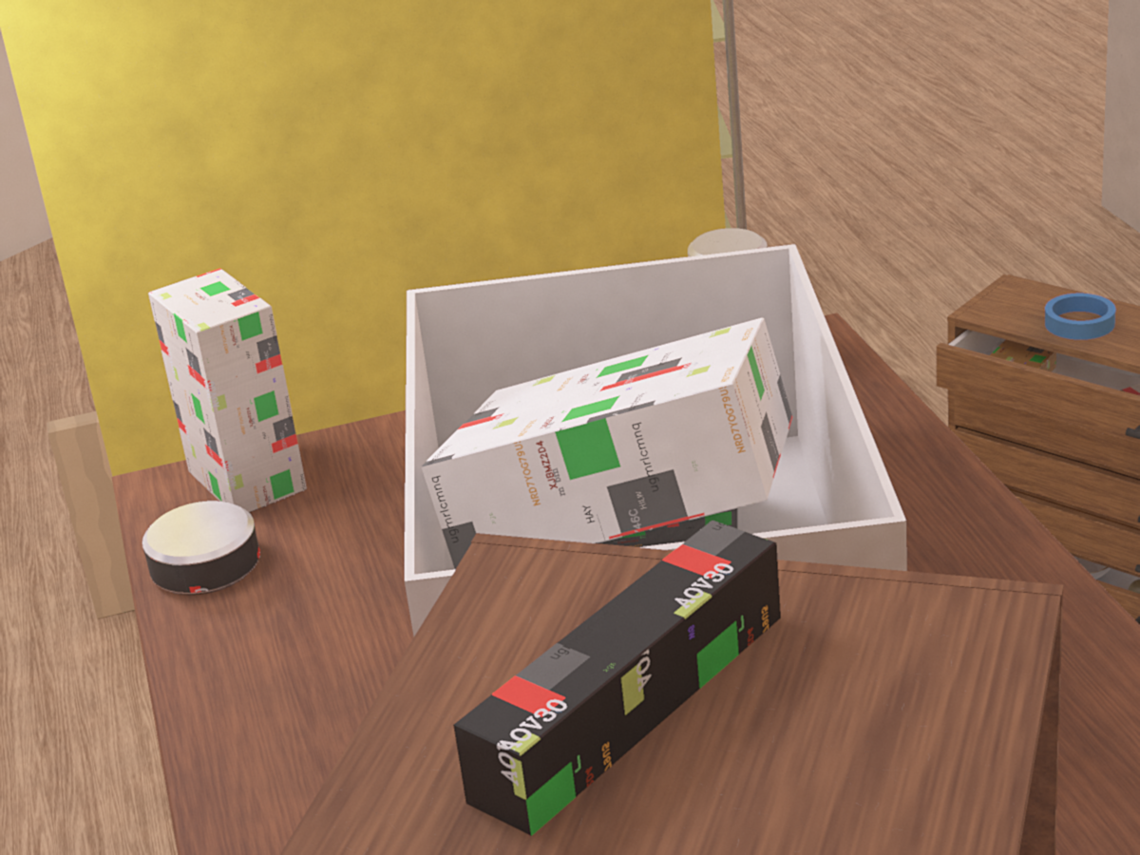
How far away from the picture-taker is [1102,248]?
154.57 inches

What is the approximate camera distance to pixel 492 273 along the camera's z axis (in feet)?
6.75

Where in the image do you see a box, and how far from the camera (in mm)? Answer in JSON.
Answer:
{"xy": [617, 676], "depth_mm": 865}

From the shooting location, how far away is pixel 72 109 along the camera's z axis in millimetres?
1858

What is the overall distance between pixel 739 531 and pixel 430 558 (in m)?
0.44

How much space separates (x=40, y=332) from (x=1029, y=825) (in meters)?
3.34

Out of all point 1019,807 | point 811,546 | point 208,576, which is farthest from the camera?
point 208,576

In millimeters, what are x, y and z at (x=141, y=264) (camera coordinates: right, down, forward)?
(-419, -159, 1946)

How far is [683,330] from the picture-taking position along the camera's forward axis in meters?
1.56

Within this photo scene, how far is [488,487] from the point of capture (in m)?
1.25

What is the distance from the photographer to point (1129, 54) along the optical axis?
12.618 feet

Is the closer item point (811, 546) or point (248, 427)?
point (811, 546)

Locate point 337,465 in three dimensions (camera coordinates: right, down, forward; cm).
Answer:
(-19.2, 3.2, 164.8)

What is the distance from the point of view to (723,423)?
1.22m

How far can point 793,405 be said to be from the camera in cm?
159.6

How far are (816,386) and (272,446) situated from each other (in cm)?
43.7

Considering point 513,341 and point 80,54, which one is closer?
point 513,341

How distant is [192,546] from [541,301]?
32.4 cm
